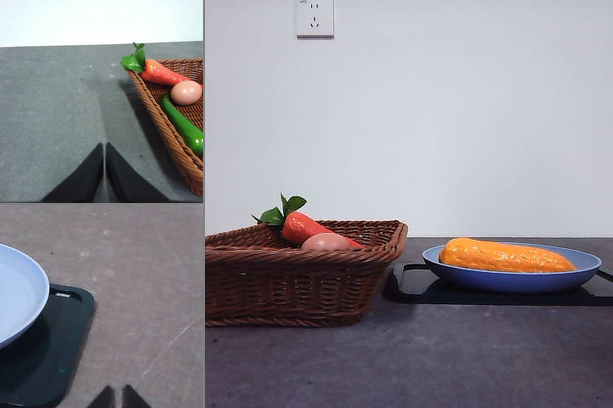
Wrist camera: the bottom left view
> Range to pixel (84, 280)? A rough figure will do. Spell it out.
forty-three centimetres
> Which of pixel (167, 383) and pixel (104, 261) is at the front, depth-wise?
pixel (167, 383)
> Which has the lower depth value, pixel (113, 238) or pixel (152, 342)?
pixel (152, 342)
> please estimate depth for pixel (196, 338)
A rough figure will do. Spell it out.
thirty-five centimetres
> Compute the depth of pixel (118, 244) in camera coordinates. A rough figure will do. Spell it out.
fifty-two centimetres
